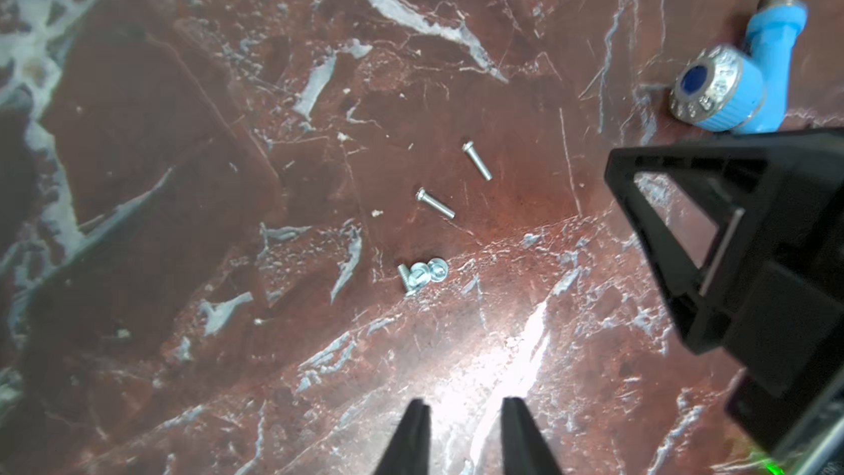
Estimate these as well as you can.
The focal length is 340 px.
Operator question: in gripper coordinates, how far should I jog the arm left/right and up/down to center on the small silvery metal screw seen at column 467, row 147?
Right by 0.1 inches / up by 1.5 inches.
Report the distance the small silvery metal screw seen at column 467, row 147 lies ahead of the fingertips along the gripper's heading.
Approximately 4.8 inches.
